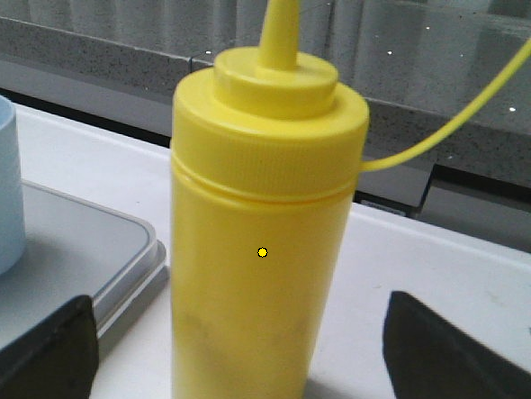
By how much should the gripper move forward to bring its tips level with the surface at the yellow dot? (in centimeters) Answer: Approx. 1.9 centimetres
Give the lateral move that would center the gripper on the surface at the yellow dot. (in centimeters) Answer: Right by 0.3 centimetres
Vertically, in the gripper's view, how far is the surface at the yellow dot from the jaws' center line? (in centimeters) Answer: Up by 1.2 centimetres
